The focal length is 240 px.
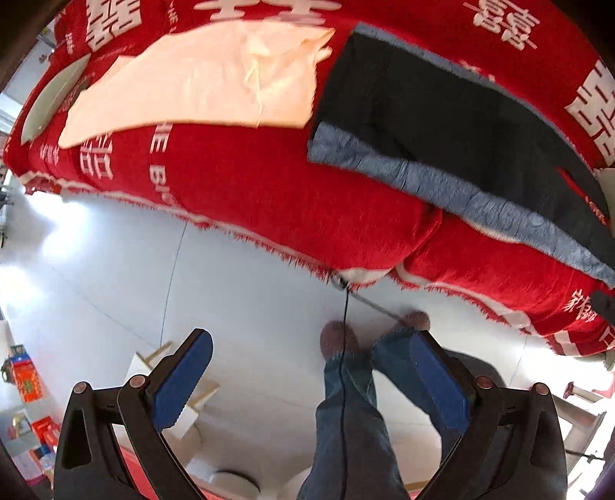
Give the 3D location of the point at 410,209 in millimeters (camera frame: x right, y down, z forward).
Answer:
(134, -68, 286)

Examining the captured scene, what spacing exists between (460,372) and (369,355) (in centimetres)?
68.9

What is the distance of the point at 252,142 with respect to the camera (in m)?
0.280

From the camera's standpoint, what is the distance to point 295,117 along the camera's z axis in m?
0.267

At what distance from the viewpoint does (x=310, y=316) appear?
2.405 feet

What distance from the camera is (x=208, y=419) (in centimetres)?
73.2

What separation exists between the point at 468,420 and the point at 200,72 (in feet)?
1.599

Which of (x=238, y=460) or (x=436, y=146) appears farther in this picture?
(x=238, y=460)

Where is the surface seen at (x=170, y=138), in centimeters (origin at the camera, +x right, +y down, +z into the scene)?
(-21.8, -19.4, 28.9)

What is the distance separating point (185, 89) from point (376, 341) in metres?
0.800

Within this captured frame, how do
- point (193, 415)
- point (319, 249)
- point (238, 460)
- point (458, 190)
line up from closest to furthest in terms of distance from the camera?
point (458, 190) → point (319, 249) → point (193, 415) → point (238, 460)

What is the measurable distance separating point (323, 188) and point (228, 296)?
0.583m

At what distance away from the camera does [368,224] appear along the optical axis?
0.985ft

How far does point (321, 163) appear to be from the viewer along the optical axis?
0.277m

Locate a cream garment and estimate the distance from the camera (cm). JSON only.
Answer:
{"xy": [200, 77], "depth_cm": 26.8}

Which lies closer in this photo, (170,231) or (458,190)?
(458,190)

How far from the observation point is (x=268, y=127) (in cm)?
27.4

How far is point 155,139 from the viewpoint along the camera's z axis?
292mm
